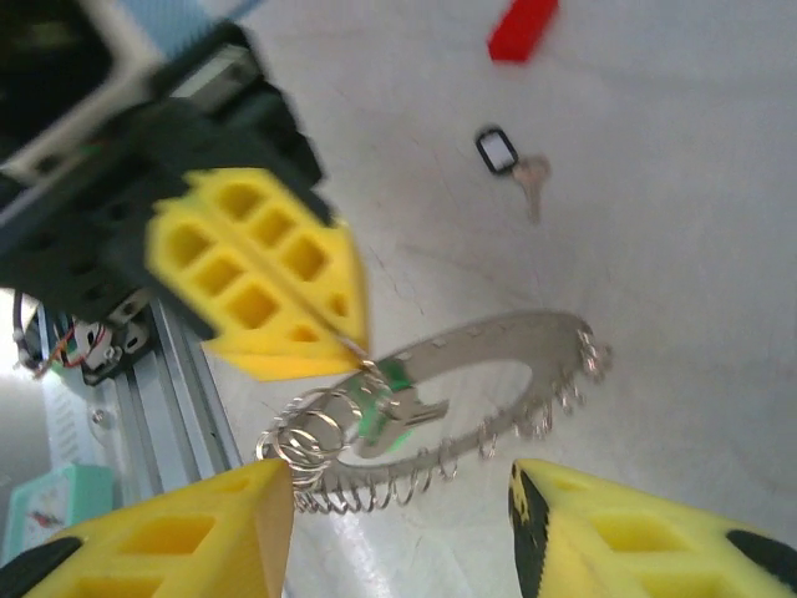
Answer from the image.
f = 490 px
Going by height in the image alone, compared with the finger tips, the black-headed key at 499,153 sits higher.
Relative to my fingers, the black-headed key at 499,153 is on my right.
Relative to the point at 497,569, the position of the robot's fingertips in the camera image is higher.
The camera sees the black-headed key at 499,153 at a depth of 34.8 cm.
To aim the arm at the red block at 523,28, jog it 9.7 cm to the right and 9.6 cm up.
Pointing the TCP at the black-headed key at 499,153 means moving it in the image up.
